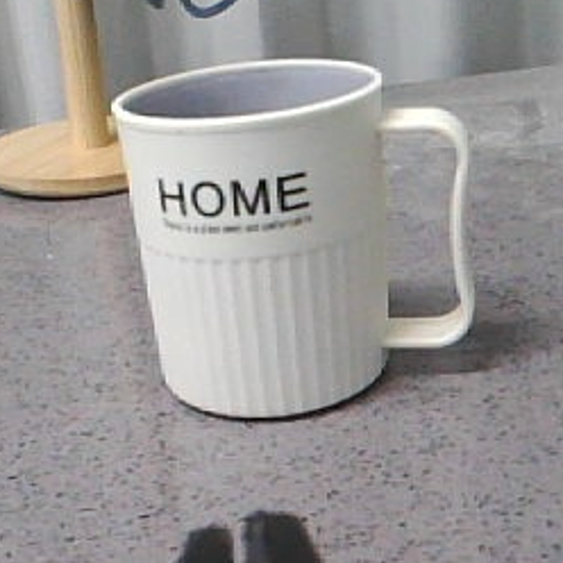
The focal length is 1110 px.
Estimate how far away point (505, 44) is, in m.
0.734
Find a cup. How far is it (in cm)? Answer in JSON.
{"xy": [253, 160], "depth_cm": 28.5}
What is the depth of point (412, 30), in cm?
72.9
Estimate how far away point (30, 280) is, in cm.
46.3
